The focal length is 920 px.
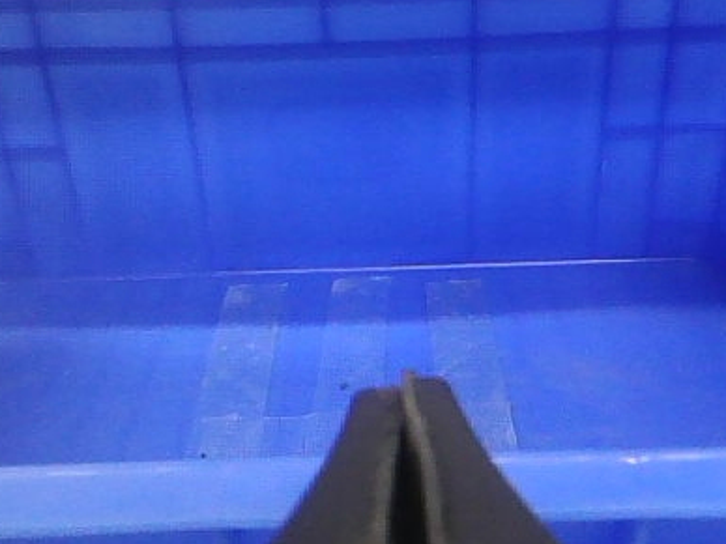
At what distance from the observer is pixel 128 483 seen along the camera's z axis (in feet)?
0.518

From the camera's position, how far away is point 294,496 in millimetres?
154

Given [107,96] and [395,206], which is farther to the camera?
[395,206]

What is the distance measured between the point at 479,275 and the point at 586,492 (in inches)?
13.20

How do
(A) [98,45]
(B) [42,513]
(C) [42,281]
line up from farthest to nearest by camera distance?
1. (C) [42,281]
2. (A) [98,45]
3. (B) [42,513]

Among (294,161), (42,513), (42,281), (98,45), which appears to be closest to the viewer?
(42,513)

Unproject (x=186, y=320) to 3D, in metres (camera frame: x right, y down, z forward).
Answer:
(-0.089, 0.024, 0.468)

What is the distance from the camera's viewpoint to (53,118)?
44.8 cm

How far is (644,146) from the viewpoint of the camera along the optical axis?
452mm

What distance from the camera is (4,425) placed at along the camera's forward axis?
16.24 inches

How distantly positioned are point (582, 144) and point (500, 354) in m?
0.112

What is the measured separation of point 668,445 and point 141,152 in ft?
0.915

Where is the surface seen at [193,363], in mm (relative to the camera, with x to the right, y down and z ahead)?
(-80, 43, 442)

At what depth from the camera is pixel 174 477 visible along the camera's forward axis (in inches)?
6.24

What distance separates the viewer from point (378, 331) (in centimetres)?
45.2

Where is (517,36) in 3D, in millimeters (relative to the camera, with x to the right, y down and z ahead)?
(72, -110, 421)

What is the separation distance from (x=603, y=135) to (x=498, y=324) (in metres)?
0.107

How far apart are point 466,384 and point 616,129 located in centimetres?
14.6

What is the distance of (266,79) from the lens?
43.3 centimetres

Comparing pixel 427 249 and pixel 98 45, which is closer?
pixel 98 45

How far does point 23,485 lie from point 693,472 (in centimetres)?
11.1

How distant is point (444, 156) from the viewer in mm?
455

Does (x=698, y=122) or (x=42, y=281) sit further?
(x=42, y=281)
